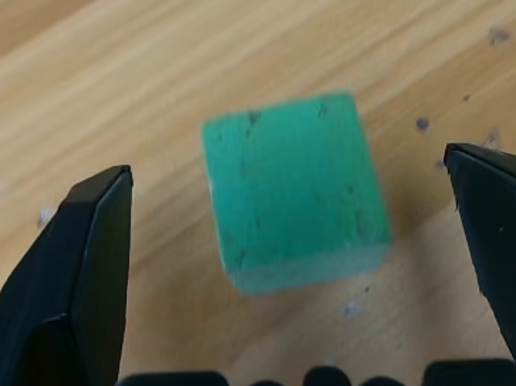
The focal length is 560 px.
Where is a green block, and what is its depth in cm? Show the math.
Position in the image: (294, 188)
Edge pixels: (213, 210), (376, 177)
Size in pixels = √((376 - 213)² + (210 - 177)²) = 166 px
True size ≈ 3.9 cm
Depth = focal length × true size / size in pixels = 560 × 3.9 / 166 = 13.2 cm
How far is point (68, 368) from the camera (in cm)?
8.0
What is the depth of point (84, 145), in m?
0.192
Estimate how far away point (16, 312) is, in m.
0.077
